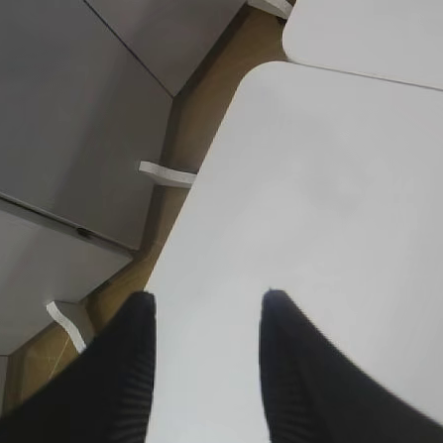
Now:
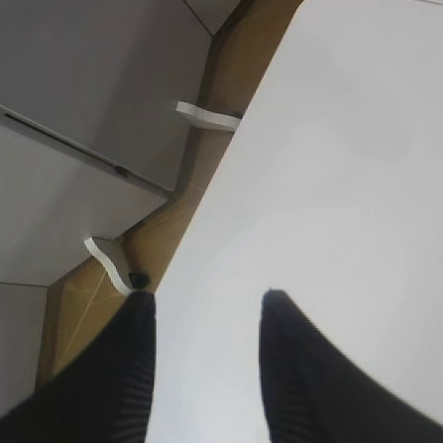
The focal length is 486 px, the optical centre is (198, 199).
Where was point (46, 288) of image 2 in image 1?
[6, 357]
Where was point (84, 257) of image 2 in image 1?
[46, 322]
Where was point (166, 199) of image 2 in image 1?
[131, 258]
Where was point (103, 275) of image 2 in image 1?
[66, 341]
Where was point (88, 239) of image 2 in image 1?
[50, 303]
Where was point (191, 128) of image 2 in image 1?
[155, 186]
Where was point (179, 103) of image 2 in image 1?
[142, 163]
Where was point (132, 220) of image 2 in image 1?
[96, 281]
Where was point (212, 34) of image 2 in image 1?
[173, 95]
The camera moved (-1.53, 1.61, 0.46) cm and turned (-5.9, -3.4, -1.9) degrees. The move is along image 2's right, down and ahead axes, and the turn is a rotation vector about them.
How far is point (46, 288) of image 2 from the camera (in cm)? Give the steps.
Same point in image 1: (6, 357)
Lens distortion: small
With the camera's turn undone = (6, 357) rotated by (5.9, 3.4, 1.9) degrees = (39, 295)
Shift in x = 39 - 46 = -7 px, too small to triangulate
Depth ≈ 124.9 cm
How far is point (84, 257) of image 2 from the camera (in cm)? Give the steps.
Same point in image 1: (46, 322)
Lens distortion: small
With the camera's turn undone = (46, 322) rotated by (5.9, 3.4, 1.9) degrees = (77, 264)
Shift in x = 77 - 84 = -7 px, too small to triangulate
Depth ≈ 121.0 cm
